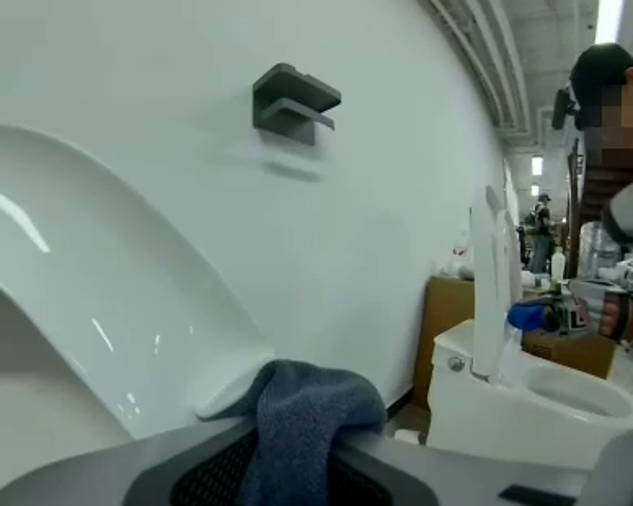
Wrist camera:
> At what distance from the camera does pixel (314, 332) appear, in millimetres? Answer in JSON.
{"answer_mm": 588}
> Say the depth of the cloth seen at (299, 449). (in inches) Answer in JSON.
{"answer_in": 2.9}
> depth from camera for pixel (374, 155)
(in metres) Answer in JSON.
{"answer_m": 0.766}
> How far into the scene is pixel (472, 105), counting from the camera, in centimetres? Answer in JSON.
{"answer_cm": 205.0}
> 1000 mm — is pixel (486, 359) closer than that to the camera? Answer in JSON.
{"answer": true}
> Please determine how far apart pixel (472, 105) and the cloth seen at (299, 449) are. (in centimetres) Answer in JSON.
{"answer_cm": 286.1}
